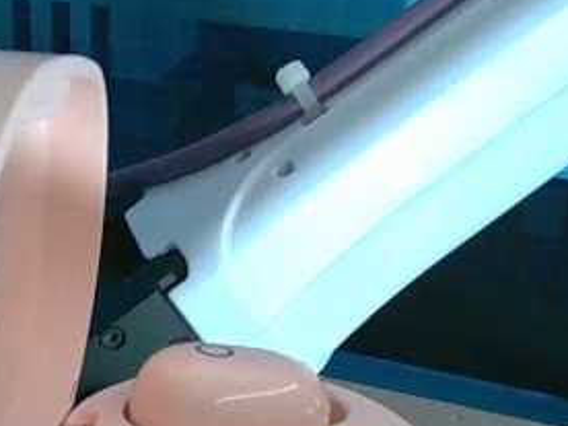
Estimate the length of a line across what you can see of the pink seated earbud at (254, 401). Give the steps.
True size ≈ 2.3 cm
Edge pixels: (128, 401), (330, 401)
Size in pixels = 330 - 128 = 202 px
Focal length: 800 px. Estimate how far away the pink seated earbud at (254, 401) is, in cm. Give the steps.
Depth = focal length × true size / size in pixels = 800 × 2.3 / 202 = 9.1 cm
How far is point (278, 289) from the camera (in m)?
0.202
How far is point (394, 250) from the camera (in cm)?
21.2
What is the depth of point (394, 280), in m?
0.215
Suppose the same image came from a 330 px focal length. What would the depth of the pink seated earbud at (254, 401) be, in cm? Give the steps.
Depth = focal length × true size / size in pixels = 330 × 2.3 / 202 = 3.8 cm
